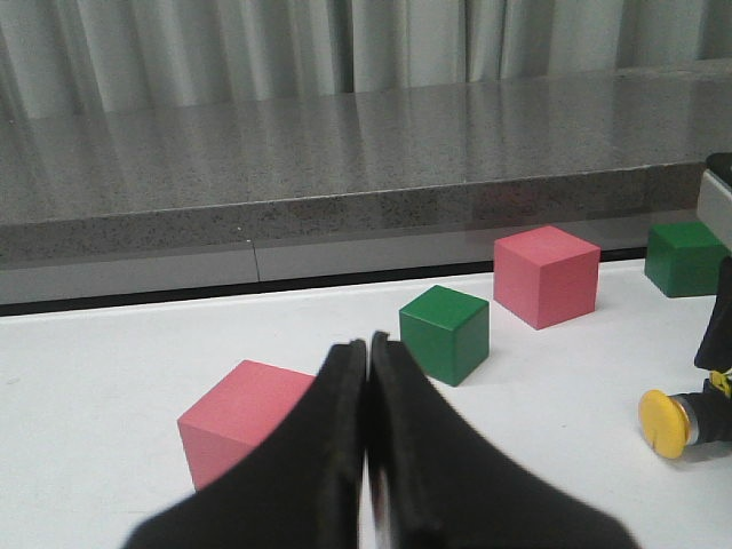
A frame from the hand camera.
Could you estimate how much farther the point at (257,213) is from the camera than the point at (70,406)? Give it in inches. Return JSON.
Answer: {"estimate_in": 3.5}
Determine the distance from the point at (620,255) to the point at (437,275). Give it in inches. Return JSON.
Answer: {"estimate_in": 6.8}
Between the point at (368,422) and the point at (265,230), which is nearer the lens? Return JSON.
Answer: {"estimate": "point at (368,422)"}
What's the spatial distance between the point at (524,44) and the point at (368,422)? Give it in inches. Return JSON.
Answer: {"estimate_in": 43.4}
